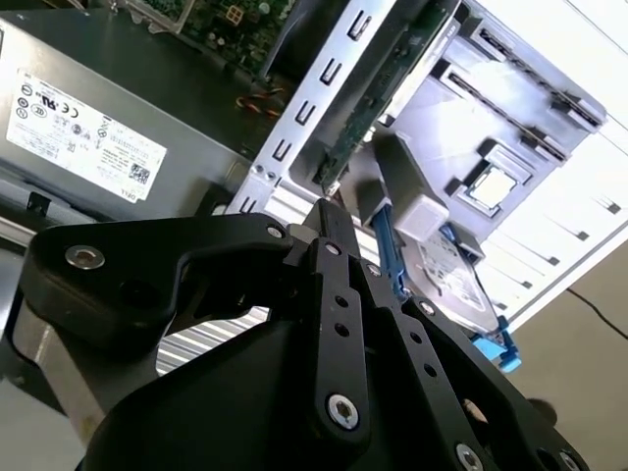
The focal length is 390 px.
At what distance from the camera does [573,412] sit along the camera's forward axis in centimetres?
196.4

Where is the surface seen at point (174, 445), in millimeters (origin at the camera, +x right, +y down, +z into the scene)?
(-19, 29, 52)

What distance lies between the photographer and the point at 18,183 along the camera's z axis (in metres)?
0.215

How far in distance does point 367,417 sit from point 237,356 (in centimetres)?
2.6

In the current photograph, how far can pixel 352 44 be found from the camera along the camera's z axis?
16.9 centimetres

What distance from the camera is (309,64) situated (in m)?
0.189

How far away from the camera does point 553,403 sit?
1.927 metres

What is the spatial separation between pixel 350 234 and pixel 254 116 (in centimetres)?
16.3

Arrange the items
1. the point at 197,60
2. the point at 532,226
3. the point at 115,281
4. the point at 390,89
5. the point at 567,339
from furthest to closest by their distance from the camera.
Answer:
the point at 567,339, the point at 532,226, the point at 197,60, the point at 390,89, the point at 115,281

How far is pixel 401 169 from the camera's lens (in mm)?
300

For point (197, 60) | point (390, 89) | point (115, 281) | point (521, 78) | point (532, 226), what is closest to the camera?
point (115, 281)

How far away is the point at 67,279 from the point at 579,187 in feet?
1.482

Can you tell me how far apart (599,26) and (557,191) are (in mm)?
149

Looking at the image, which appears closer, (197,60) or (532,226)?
(197,60)

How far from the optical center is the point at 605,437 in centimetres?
206.6

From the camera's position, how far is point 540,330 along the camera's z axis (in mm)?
1646

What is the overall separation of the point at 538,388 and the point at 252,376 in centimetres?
221.6

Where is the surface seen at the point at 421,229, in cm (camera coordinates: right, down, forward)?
(7.0, -0.4, 25.0)

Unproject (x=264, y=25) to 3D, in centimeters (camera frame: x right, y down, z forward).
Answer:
(-3.8, -16.6, 30.5)

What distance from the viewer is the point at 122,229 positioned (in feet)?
0.275

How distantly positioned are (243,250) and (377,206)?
0.860 feet

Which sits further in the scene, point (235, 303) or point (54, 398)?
point (235, 303)

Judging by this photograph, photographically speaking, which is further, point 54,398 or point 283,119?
point 283,119
